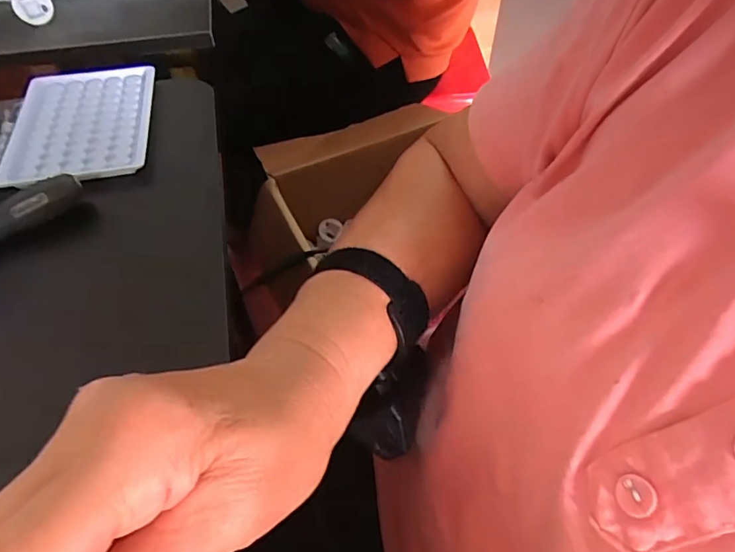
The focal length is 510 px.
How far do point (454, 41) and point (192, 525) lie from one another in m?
0.838

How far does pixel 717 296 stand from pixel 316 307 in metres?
0.160

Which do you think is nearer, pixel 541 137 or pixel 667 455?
pixel 667 455

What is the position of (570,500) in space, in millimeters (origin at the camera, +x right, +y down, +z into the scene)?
(73, 80, 190)

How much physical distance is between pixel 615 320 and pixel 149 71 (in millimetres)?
402

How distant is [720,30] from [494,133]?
4.87 inches

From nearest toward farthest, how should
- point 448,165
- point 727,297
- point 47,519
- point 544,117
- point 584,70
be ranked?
point 47,519 < point 727,297 < point 584,70 < point 544,117 < point 448,165

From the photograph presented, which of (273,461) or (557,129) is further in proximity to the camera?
(557,129)

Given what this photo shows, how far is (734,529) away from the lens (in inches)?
6.13

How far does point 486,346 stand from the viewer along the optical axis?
0.235 metres

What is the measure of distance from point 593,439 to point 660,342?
42 mm

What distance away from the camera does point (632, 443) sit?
0.583ft

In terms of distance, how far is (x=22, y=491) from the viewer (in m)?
0.145

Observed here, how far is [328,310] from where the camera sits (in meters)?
0.243

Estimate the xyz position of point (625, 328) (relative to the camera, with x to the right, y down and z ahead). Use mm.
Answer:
(93, 19, 185)

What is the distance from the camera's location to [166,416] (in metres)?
0.150

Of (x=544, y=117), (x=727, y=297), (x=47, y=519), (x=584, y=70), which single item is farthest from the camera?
(x=544, y=117)

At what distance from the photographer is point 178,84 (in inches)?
16.74

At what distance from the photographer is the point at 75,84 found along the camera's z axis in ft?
1.348

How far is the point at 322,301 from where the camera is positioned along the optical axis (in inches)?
9.84

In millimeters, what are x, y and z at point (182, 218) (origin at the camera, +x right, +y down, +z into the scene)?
(-161, -51, 443)

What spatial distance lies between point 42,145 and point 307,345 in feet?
0.933

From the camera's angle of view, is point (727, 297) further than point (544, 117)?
No
